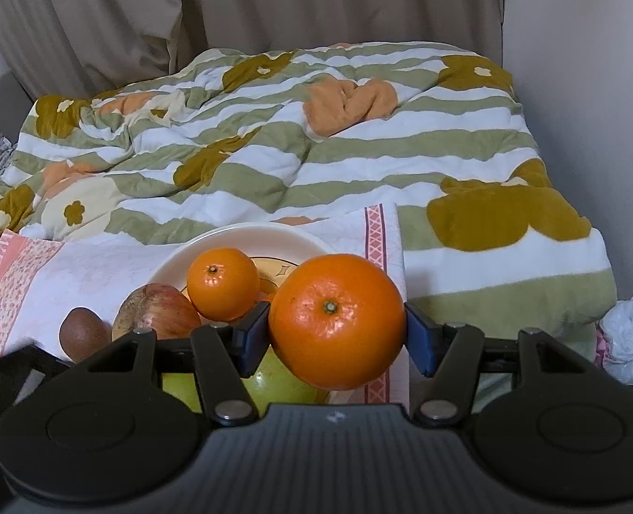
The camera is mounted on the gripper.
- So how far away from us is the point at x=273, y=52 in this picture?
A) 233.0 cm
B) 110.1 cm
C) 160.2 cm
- B) 110.1 cm
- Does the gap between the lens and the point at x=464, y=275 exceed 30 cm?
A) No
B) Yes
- B) Yes
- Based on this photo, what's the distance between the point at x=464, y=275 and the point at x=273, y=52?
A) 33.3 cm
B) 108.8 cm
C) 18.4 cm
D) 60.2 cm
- B) 108.8 cm
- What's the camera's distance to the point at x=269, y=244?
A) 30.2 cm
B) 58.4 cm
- A) 30.2 cm
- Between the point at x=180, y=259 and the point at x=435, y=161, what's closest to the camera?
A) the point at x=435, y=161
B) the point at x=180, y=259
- B) the point at x=180, y=259
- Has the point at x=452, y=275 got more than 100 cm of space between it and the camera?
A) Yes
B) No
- B) No
